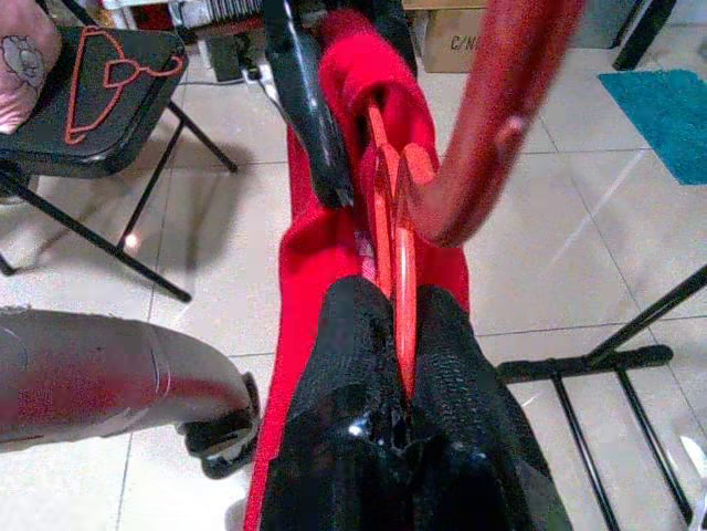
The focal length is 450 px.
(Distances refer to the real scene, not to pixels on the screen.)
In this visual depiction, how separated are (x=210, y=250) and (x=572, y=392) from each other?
0.84 metres

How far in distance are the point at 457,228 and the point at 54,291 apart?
113.1 cm

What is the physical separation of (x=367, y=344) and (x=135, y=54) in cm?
97.0

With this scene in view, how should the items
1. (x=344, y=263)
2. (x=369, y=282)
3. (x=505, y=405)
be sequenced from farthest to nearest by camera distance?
(x=344, y=263), (x=369, y=282), (x=505, y=405)

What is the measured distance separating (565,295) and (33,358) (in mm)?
997

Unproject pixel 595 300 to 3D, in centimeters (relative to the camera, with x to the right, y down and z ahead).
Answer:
(55.6, 9.1, 99.5)

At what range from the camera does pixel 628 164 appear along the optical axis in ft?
4.06

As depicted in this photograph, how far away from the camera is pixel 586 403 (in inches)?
34.01

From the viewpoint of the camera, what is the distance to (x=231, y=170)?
1188mm

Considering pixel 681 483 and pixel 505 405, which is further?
pixel 681 483

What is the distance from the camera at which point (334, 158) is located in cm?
11.9

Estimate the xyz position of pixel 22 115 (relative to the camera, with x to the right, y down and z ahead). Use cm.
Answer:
(-53.6, -23.6, 73.2)

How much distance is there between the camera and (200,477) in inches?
31.87

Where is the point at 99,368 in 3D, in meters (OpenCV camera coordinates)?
(-0.172, 0.075, 0.307)

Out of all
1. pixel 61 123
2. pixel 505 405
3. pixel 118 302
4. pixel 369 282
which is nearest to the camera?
pixel 505 405

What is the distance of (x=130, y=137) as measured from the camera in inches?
29.13

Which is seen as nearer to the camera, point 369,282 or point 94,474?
point 369,282

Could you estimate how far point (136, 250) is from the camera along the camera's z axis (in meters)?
1.04

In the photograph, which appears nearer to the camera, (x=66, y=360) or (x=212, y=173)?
(x=66, y=360)

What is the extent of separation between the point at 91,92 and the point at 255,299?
19.37 inches

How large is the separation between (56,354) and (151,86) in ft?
2.17

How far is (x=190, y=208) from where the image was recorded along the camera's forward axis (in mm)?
1116

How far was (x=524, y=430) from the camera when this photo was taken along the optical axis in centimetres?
6.2
